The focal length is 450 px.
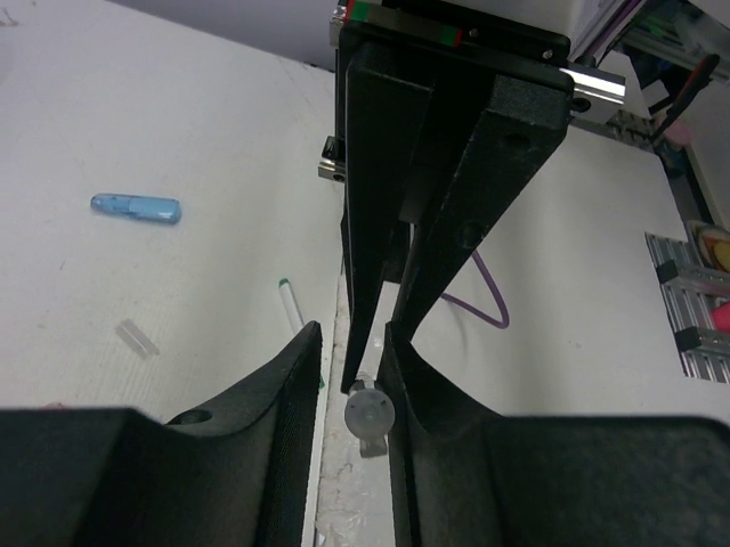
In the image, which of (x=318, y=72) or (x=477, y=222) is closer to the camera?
(x=477, y=222)

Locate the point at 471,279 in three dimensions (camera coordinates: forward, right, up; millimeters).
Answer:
(570, 128, -4)

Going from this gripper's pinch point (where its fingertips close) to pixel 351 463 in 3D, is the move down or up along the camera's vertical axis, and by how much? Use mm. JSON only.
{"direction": "down", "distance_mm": 152}

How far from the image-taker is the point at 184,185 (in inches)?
19.93

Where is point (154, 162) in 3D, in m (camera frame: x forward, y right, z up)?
(0.508, -0.250, 0.132)

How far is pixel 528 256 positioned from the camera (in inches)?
24.66

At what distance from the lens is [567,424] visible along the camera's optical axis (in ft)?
0.113

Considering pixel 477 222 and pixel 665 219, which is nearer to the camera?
pixel 477 222

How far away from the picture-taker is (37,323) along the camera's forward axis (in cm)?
39.4

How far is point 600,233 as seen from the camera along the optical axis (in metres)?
0.705

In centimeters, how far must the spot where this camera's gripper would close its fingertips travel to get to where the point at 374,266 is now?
2.9

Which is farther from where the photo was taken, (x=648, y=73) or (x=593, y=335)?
(x=648, y=73)

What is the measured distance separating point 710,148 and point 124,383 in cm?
314.1

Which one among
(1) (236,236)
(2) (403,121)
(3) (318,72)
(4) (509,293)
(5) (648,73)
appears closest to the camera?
(2) (403,121)

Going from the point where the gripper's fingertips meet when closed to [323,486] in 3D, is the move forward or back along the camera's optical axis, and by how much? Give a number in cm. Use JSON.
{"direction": "forward", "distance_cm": 25.6}

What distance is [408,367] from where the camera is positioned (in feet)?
0.336

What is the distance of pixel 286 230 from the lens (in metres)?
0.521

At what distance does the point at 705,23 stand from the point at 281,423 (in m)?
1.525

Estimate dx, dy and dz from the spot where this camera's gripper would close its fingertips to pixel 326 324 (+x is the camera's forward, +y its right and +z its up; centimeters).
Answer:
(33.4, -4.1, -2.7)

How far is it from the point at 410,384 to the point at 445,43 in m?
0.082

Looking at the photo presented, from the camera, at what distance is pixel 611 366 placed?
58.6 cm

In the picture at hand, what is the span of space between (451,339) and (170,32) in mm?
563

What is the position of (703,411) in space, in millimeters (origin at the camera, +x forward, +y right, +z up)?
(602, 454, -185)

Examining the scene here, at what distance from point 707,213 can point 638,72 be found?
1.778 metres

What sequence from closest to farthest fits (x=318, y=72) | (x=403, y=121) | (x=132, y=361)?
(x=403, y=121)
(x=132, y=361)
(x=318, y=72)

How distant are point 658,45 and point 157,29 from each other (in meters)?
1.140

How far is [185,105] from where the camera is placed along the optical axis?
56.0 cm
